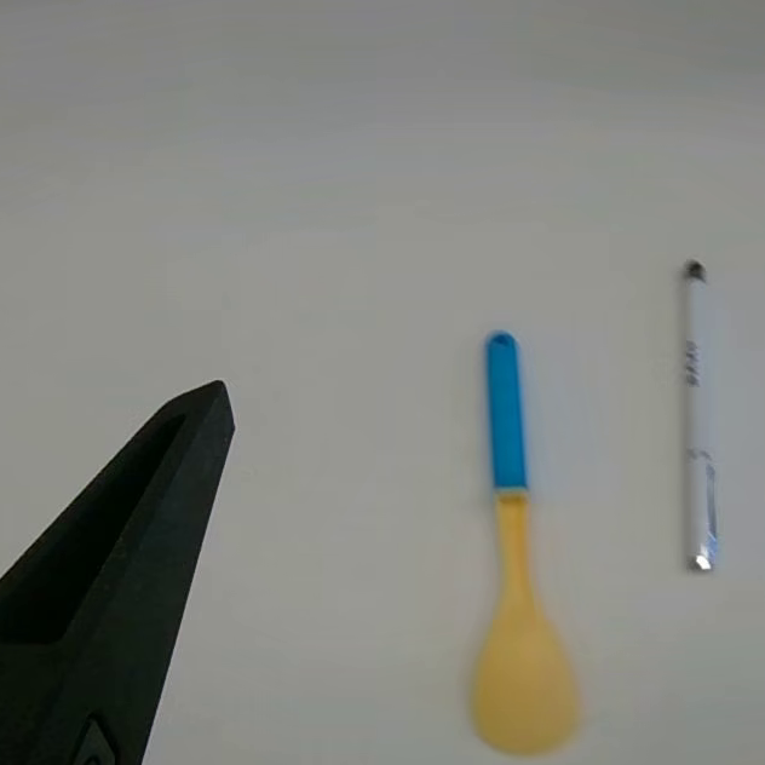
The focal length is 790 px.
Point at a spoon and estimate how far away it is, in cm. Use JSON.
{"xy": [511, 545], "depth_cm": 36.8}
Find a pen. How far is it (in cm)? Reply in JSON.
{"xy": [695, 419], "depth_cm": 38.5}
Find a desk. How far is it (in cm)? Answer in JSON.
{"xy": [42, 183], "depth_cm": 46.7}
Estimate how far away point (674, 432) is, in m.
0.386
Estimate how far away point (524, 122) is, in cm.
45.3
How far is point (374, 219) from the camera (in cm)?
44.0
